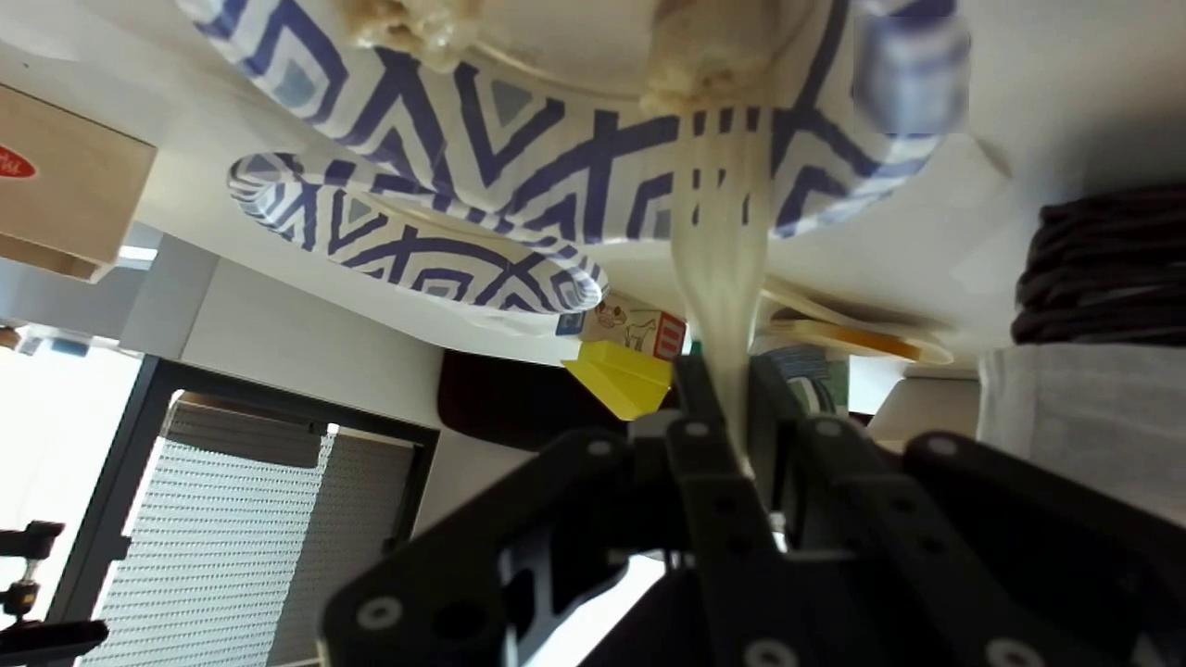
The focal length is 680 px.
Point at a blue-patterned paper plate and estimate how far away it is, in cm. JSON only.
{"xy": [310, 197], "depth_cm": 29.0}
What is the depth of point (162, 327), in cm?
97.5
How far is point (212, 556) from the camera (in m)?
1.14
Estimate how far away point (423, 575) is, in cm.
8.9
